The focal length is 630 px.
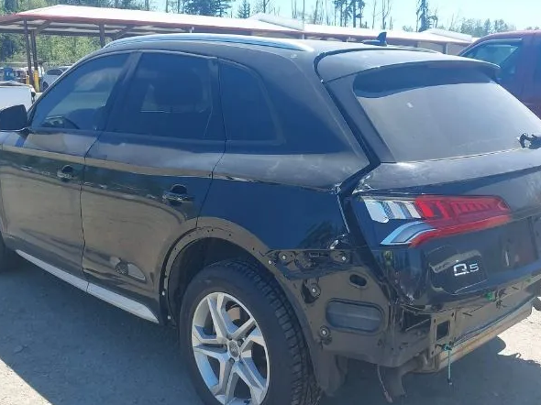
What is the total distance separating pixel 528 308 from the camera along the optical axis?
3268 mm

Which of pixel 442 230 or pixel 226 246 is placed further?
pixel 226 246

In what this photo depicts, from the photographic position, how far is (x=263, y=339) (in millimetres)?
2868

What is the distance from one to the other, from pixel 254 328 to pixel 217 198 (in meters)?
0.65

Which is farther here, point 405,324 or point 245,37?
point 245,37

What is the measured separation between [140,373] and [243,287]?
3.97 feet

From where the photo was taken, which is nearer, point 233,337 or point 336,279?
point 336,279

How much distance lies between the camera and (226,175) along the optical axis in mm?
3020

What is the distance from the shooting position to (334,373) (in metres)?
2.74

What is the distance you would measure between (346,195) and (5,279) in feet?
12.1

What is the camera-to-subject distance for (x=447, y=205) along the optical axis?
2561 mm

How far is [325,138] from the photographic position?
2.79 metres

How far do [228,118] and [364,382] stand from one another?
1.71m

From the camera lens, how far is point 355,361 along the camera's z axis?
10.0ft

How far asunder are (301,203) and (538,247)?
1178mm

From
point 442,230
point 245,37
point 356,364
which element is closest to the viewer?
point 442,230

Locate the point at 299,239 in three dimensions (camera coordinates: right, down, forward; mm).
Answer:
(124, 159, 2683)

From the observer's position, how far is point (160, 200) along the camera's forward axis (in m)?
3.32

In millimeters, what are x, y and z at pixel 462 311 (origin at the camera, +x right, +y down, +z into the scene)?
(829, 469, 2699)

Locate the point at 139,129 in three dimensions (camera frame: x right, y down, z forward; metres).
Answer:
(-0.76, -0.42, 3.64)

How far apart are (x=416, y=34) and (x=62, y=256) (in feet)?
144

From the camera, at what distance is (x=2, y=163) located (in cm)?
478

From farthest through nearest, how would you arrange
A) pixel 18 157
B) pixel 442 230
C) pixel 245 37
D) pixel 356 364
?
pixel 18 157
pixel 245 37
pixel 356 364
pixel 442 230
